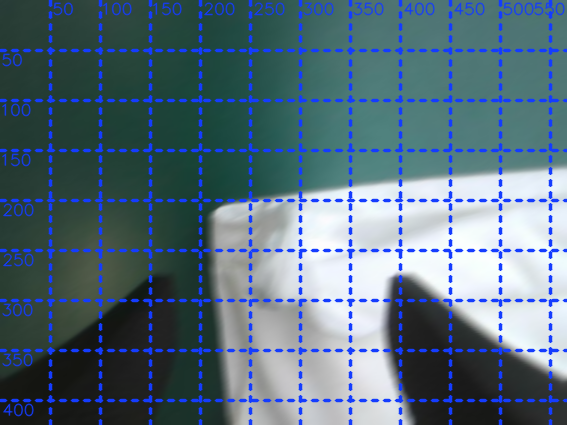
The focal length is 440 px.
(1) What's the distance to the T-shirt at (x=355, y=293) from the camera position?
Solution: 9.4in
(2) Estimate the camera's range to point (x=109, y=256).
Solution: 9.4in
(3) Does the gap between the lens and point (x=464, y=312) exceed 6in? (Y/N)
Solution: Y
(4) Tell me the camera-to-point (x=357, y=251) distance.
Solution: 9.4in
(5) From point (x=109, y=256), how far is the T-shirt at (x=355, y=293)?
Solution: 5.3in
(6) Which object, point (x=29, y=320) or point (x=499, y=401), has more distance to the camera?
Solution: Point (x=29, y=320)
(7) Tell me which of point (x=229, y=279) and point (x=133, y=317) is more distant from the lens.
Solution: Point (x=229, y=279)
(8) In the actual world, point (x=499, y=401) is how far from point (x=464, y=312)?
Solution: 7.6in
